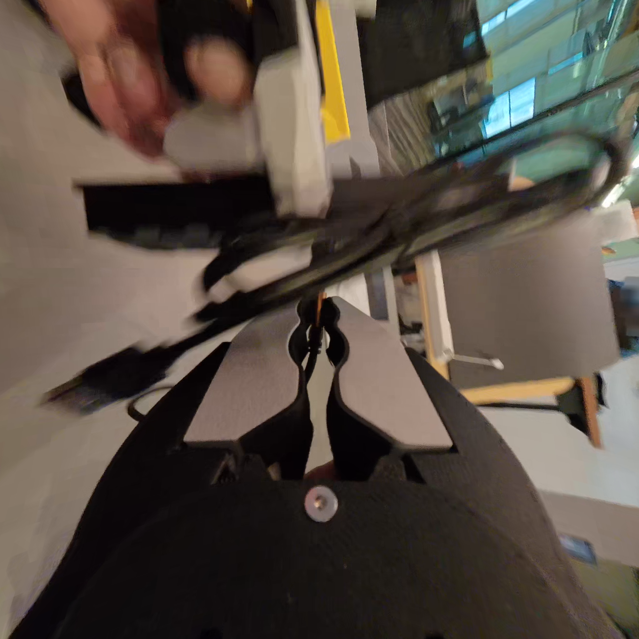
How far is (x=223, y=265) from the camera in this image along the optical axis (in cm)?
8.9

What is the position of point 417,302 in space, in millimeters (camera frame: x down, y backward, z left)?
(-215, -3302, -1211)

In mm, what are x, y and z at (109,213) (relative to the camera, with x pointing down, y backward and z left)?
(-43, -108, 85)

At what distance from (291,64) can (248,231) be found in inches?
1.96

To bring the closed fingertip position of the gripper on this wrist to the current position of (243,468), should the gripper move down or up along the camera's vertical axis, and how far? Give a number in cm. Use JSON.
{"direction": "down", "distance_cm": 4.2}

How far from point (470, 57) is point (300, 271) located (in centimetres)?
134.2

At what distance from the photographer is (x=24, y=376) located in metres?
0.171

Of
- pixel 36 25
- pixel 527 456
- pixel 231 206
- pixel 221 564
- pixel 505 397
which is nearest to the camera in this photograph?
pixel 221 564

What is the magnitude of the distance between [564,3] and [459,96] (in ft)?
4.838

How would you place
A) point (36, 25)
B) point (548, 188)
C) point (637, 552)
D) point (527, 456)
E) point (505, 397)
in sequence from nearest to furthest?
1. point (548, 188)
2. point (36, 25)
3. point (505, 397)
4. point (527, 456)
5. point (637, 552)

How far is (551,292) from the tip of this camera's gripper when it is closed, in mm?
452

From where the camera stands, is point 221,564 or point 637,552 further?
point 637,552

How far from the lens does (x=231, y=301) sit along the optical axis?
8.9cm

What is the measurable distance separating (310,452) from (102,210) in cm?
36.3

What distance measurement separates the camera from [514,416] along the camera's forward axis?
381.1 cm

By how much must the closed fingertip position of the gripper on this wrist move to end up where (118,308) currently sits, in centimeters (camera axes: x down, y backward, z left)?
(0.1, -7.3, 16.3)

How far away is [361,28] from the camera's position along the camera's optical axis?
107.3cm

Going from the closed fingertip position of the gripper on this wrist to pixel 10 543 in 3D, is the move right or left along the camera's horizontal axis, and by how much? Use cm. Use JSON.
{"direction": "left", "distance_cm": 18.2}

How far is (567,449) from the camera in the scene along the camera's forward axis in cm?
351.0

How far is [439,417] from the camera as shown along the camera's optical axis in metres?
0.070

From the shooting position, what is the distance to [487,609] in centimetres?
3.8

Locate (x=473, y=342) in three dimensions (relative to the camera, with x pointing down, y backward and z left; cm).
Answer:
(3.3, -38.2, -21.9)

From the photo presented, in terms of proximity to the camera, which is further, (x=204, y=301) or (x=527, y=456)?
(x=527, y=456)

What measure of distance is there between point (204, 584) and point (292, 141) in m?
0.103

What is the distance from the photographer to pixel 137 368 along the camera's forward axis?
9.7 centimetres

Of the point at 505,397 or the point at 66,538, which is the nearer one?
the point at 66,538

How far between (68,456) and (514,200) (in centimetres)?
28.0
